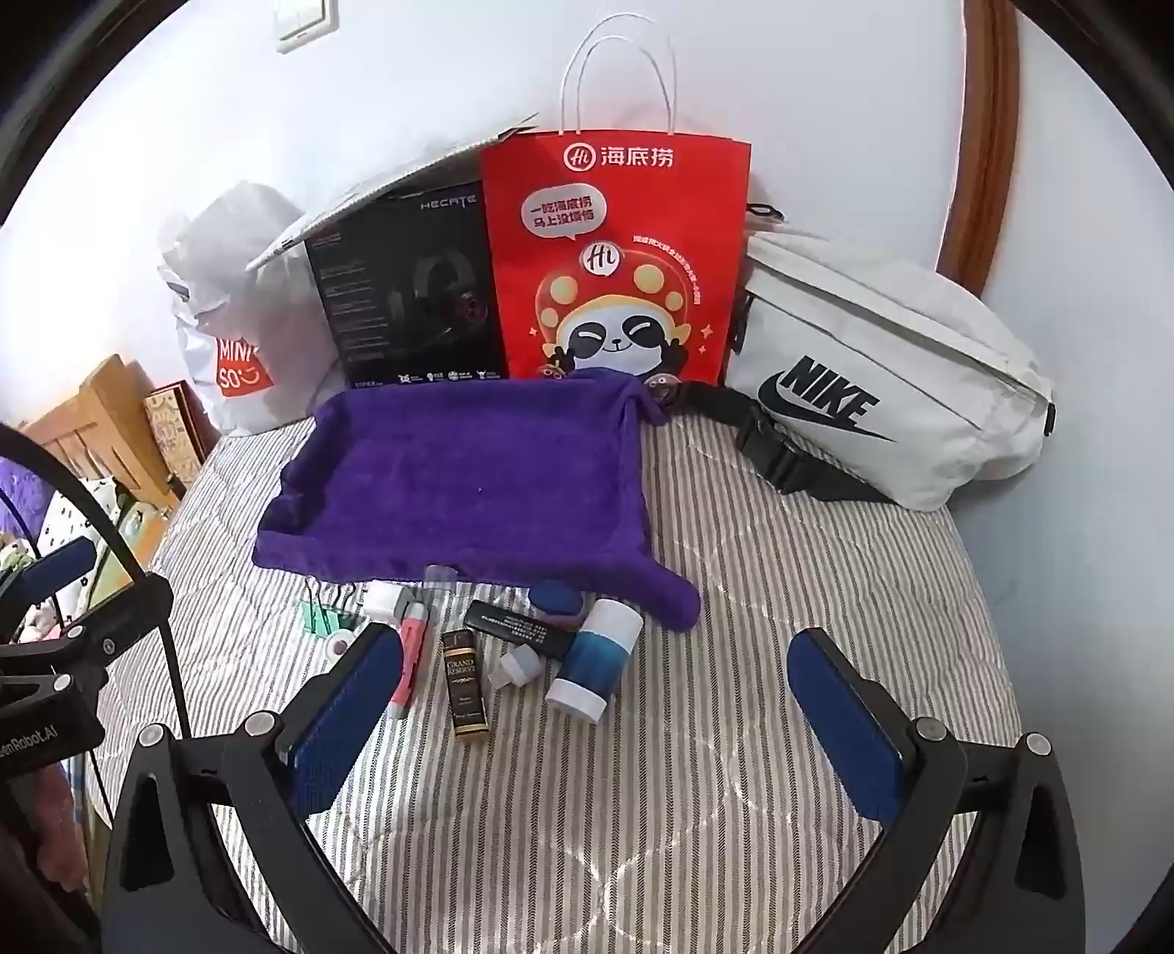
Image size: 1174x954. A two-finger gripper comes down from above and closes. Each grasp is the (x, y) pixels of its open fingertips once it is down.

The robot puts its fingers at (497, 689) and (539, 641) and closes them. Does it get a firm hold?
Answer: Yes

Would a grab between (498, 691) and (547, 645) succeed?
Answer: Yes

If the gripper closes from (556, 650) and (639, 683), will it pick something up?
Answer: Yes

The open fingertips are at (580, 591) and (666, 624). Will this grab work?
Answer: No

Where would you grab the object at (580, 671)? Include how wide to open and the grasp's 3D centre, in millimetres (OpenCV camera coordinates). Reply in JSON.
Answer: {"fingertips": [[558, 650], [638, 683]], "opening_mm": 57, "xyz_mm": [0, 109, 280]}

